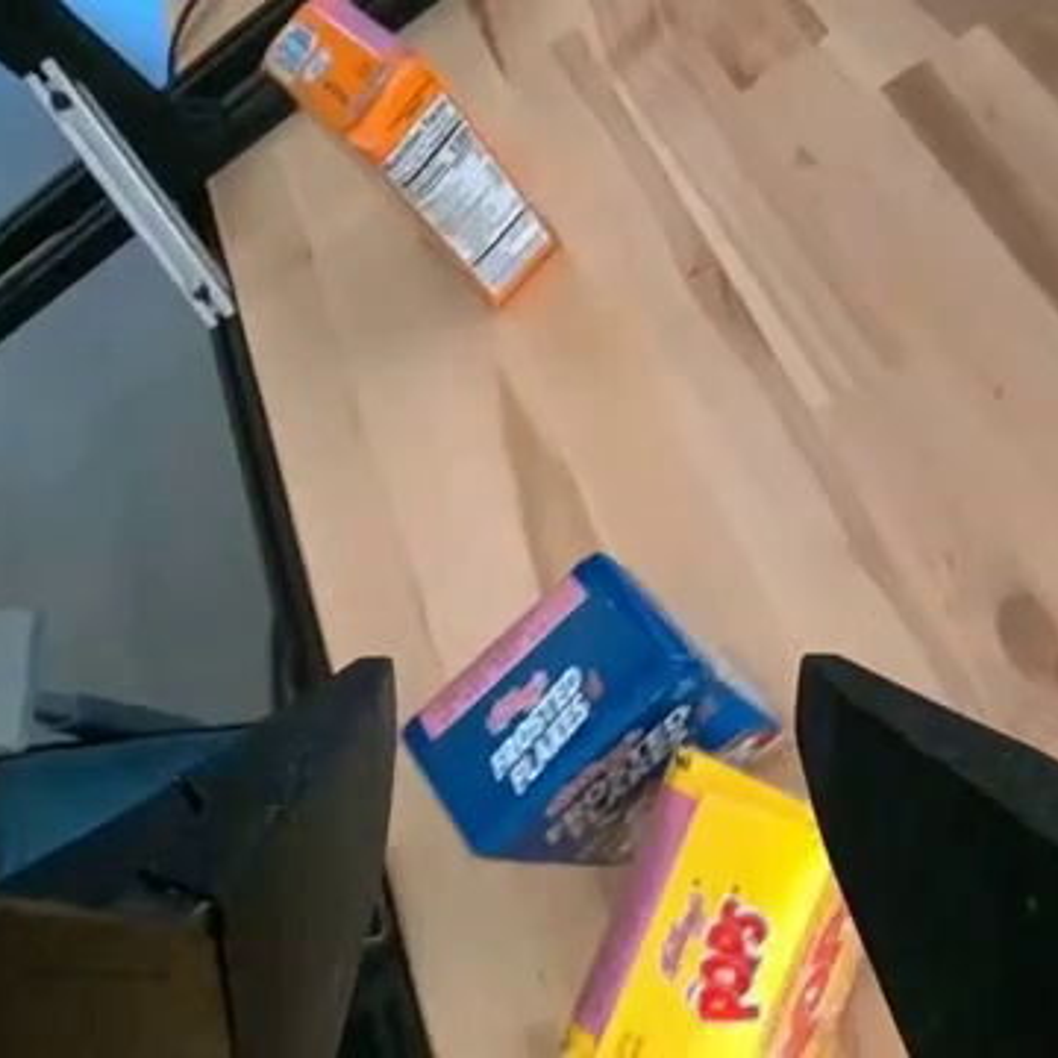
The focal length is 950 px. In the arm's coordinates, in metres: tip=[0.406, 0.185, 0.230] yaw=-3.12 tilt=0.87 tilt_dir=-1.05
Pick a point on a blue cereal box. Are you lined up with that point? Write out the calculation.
Blue cereal box: at (542, 739)
Spot straight below the gripper: (915, 828)
Offset right in the image: about -0.065 m
Offset up in the image: about 0.014 m
Image right, in the arm's axes = (cos(yaw), sin(yaw)) = (cos(-3.12), sin(-3.12)) = (-1.000, -0.022)
Image up, in the arm's axes = (-sin(yaw), cos(yaw)) = (0.022, -1.000)
Move = offset right * image right + offset up * image up = -0.065 * (-1.000, -0.022) + 0.014 * (0.022, -1.000) = (0.065, -0.013) m
Target = tip + move = (0.406, 0.185) + (0.065, -0.013) = (0.471, 0.172) m
Length of the move = sqrt(0.065^2 + (-0.013)^2) = 0.066 m
Lined up (within 0.02 m)? 0.066 >= 0.02, so no
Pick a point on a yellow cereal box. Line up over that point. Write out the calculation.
Yellow cereal box: at (724, 968)
Spot straight below the gripper: (915, 828)
Offset right in the image: about -0.024 m
Offset up in the image: about -0.035 m
Image right, in the arm's axes = (cos(yaw), sin(yaw)) = (cos(-3.12), sin(-3.12)) = (-1.000, -0.022)
Image up, in the arm's axes = (-sin(yaw), cos(yaw)) = (0.022, -1.000)
Move = offset right * image right + offset up * image up = -0.024 * (-1.000, -0.022) + (-0.035) * (0.022, -1.000) = (0.023, 0.036) m
Target = tip + move = (0.406, 0.185) + (0.023, 0.036) = (0.429, 0.221) m
Length of the move = sqrt(0.023^2 + 0.036^2) = 0.043 m
Lined up before moving (within 0.02 m)? 0.043 >= 0.02, so no
